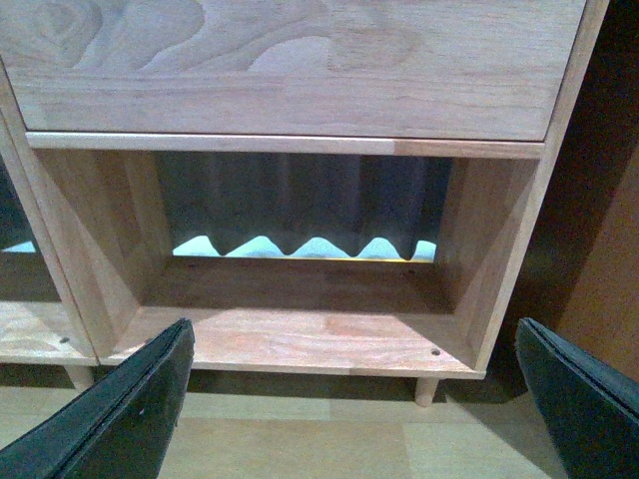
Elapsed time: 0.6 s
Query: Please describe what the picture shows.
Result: The picture shows a light wooden shelf unit with an open, empty compartment standing on a pale floor, with two dark gripper fingers visible at the lower edges and a brown panel on the right.
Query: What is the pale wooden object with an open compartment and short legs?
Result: It is a piece of wooden furniture that resembles a shelf unit or cabinet.
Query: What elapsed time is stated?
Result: 0.6 seconds
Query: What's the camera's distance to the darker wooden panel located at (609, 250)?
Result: 500 mm
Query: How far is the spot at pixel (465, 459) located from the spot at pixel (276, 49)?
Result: 661 mm
